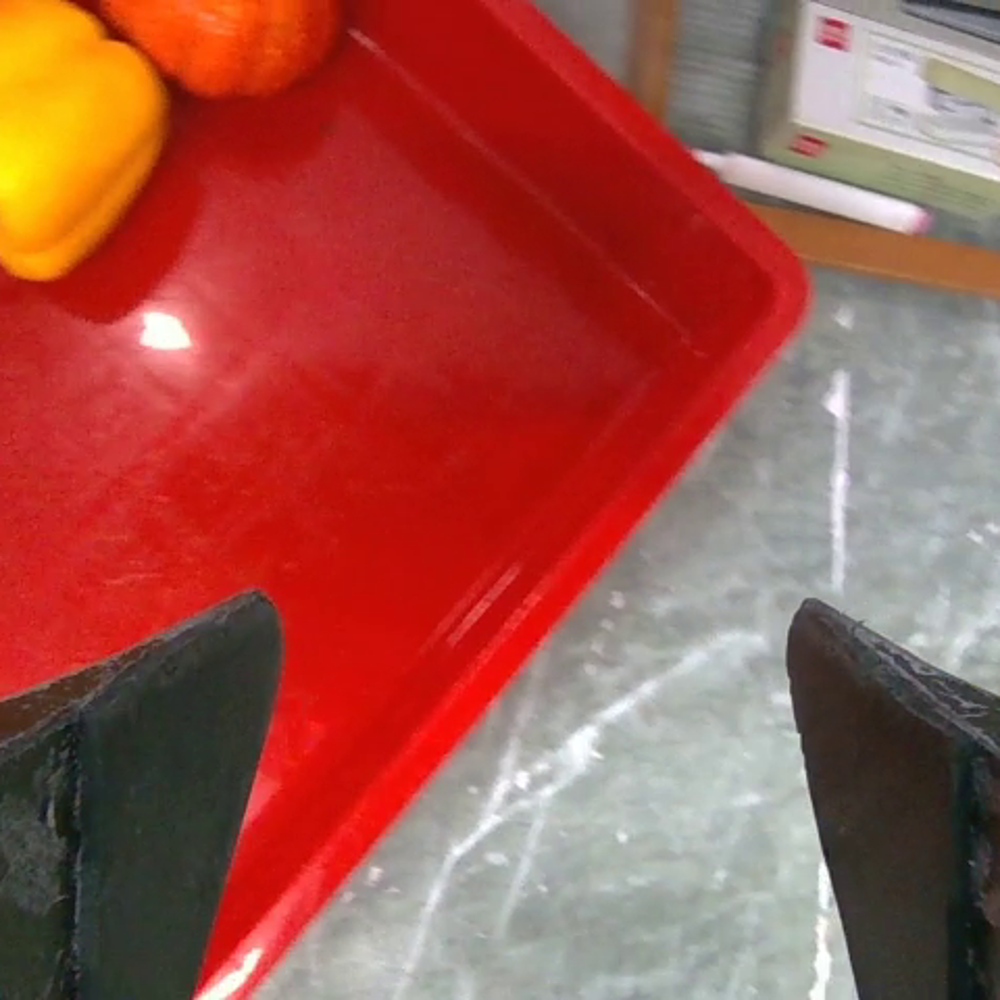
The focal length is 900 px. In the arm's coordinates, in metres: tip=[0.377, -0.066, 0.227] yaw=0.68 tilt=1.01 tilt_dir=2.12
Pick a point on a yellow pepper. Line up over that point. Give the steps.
Yellow pepper: pixel (13, 105)
Where the gripper would land: (442, 607)
Error right in the picture ≈ -0.140 m
Error up in the picture ≈ 0.152 m
Picture right, in the arm's axes = (cos(yaw), sin(yaw)) = (cos(0.68), sin(0.68)) = (0.778, 0.629)
Picture up, in the arm's axes = (-sin(yaw), cos(yaw)) = (-0.629, 0.778)
Move = error right × picture right + error up × picture up = -0.140 × (0.778, 0.629) + 0.152 × (-0.629, 0.778) = (-0.205, 0.030) m
Goal = tip + move = (0.377, -0.066) + (-0.205, 0.030) = (0.172, -0.036) m
Distance to move = √((-0.205)² + 0.030²) = 0.207 m
Lined up to begin with (within 0.02 m)? 0.207 ≥ 0.02, so no
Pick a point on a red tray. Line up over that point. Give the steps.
Red tray: pixel (480, 296)
Where the gripper would land: (442, 607)
Error right in the picture ≈ 0.012 m
Error up in the picture ≈ 0.125 m
Picture right, in the arm's axes = (cos(yaw), sin(yaw)) = (cos(0.68), sin(0.68)) = (0.778, 0.629)
Picture up, in the arm's axes = (-sin(yaw), cos(yaw)) = (-0.629, 0.778)
Move = error right × picture right + error up × picture up = 0.012 × (0.778, 0.629) + 0.125 × (-0.629, 0.778) = (-0.069, 0.105) m
Goal = tip + move = (0.377, -0.066) + (-0.069, 0.105) = (0.308, 0.039) m
Distance to move = √((-0.069)² + 0.105²) = 0.126 m
Lined up to begin with (within 0.02 m)? 0.126 ≥ 0.02, so no
